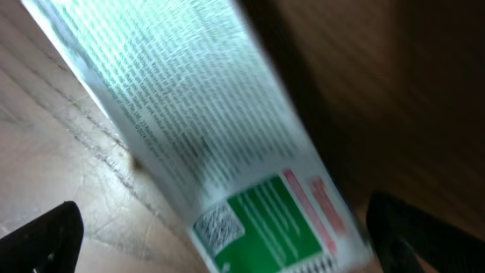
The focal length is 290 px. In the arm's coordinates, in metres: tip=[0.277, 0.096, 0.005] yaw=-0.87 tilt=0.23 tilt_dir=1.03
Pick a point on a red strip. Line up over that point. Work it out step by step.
Red strip: pixel (321, 202)
Where the gripper would land: (217, 221)
Gap right in the image ~ 0.033 m
Gap up in the image ~ 0.009 m
Image right, in the arm's axes = (cos(yaw), sin(yaw)) = (cos(-0.87), sin(-0.87)) = (0.645, -0.764)
Image up, in the arm's axes = (-sin(yaw), cos(yaw)) = (0.764, 0.645)
Move = gap right * image right + gap up * image up = 0.033 * (0.645, -0.764) + 0.009 * (0.764, 0.645) = (0.028, -0.019) m
Target = tip + move = (0.277, 0.096) + (0.028, -0.019) = (0.305, 0.077) m
Distance to move = sqrt(0.028**2 + (-0.019)**2) = 0.034 m
Lined up to begin with (within 0.02 m)? 0.034 >= 0.02, so no
